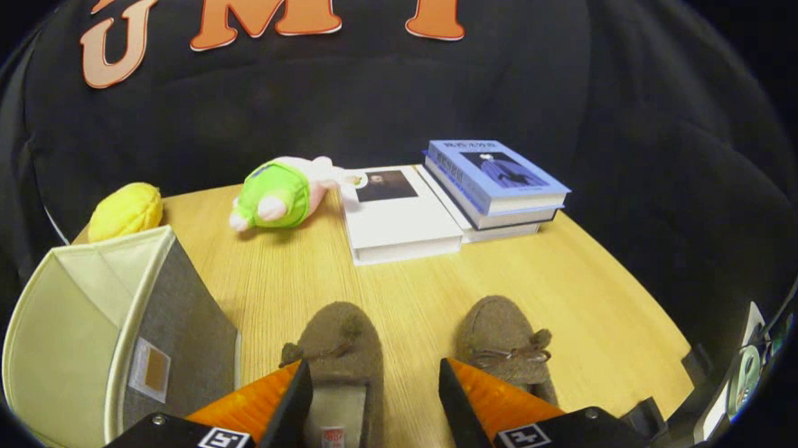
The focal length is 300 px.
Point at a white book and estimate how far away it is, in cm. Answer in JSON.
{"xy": [401, 225], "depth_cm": 42.6}
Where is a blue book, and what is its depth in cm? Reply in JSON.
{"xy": [502, 180], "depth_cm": 41.7}
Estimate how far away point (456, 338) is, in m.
0.304
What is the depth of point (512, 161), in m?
0.492
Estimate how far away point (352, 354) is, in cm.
20.6
